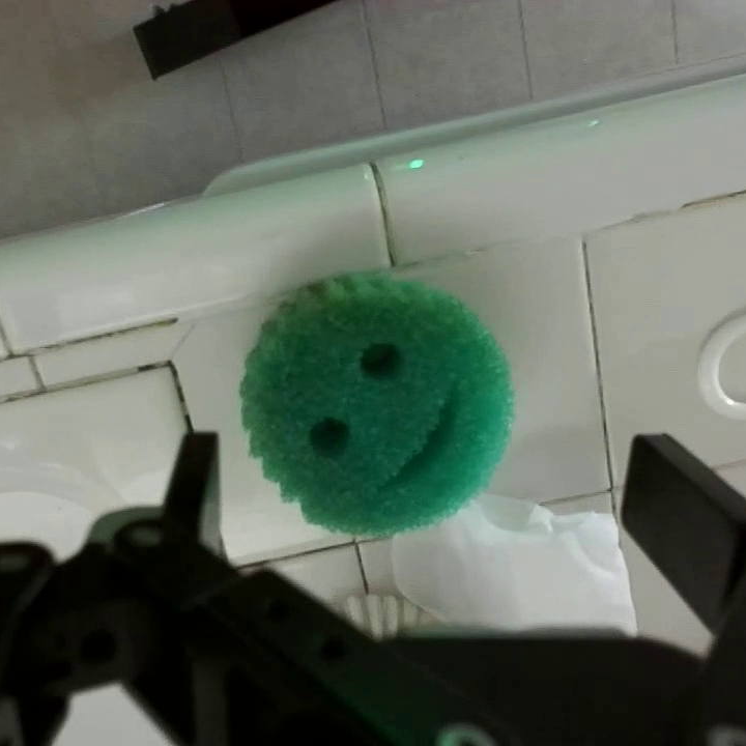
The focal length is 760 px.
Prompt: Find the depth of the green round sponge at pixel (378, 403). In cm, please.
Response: 27.0 cm

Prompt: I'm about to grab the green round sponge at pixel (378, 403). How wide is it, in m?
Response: 0.097 m

